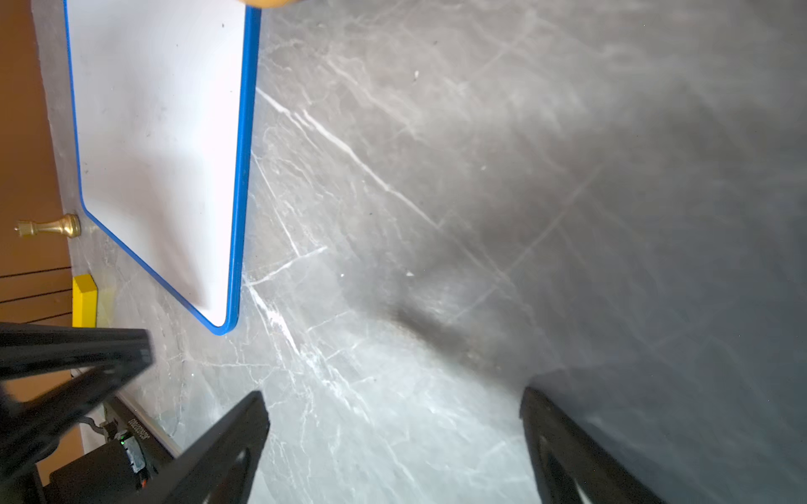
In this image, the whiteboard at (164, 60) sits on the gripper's left.
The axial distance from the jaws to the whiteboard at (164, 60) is 16.7 centimeters.
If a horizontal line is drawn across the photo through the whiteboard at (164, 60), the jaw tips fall below it.
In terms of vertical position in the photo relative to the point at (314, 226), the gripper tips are further down.
